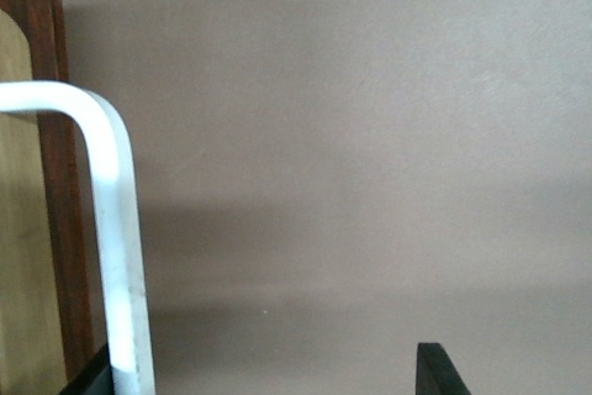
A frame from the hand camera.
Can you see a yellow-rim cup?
no

